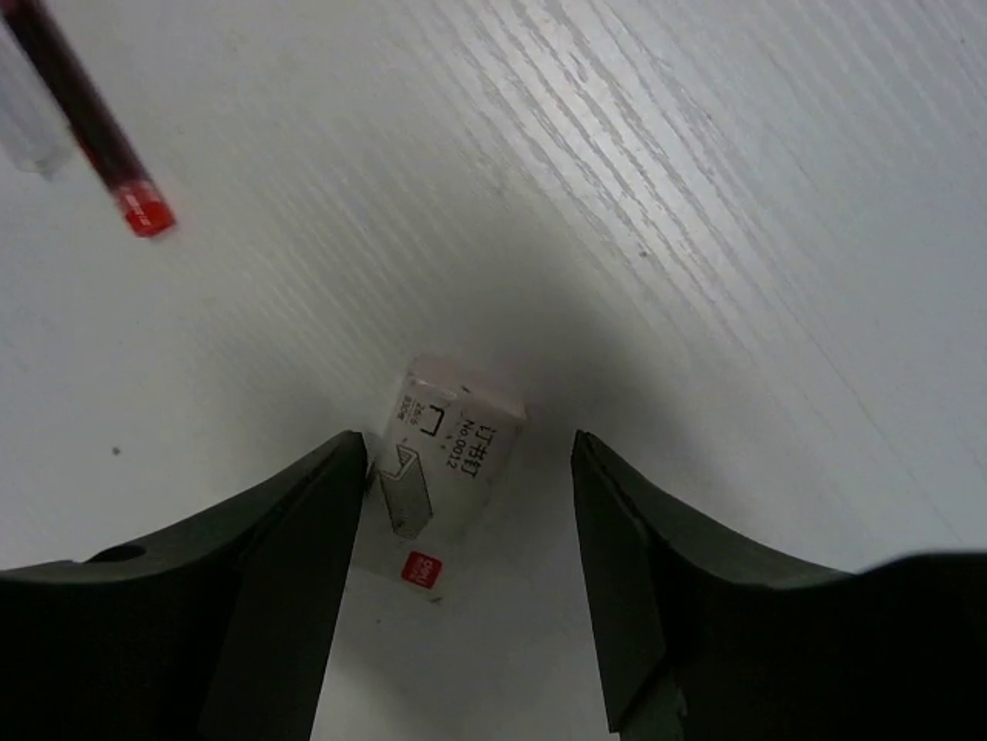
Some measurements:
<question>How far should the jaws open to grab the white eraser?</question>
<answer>0.028 m.</answer>
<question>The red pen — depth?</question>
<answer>0.144 m.</answer>
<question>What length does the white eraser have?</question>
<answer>0.054 m.</answer>
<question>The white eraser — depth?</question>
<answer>0.140 m.</answer>
